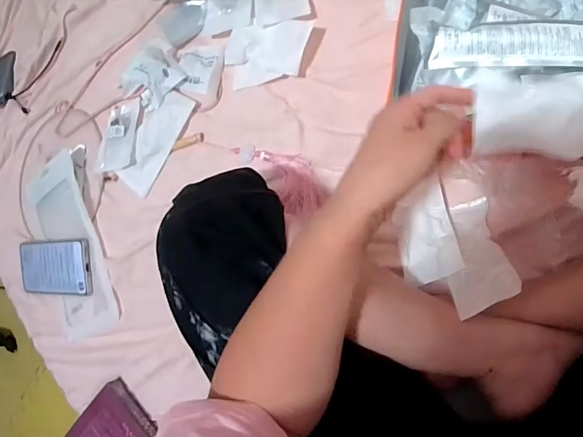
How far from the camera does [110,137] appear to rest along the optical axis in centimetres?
57.7

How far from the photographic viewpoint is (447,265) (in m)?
0.434

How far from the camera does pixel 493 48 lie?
38.3 cm

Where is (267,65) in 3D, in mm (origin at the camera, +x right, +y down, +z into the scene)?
(-37, -182, 523)

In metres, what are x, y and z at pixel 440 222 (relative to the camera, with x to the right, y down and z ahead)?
(0.154, 0.005, 0.445)

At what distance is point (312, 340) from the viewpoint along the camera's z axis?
0.302 meters

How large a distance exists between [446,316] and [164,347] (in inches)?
13.62

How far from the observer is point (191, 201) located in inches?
15.46

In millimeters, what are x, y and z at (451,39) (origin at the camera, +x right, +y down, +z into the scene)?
(150, -179, 396)

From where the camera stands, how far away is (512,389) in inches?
14.26

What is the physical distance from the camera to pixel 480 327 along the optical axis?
1.245 ft

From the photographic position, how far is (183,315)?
15.33 inches

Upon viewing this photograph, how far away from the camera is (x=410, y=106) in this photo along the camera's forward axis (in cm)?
29.6
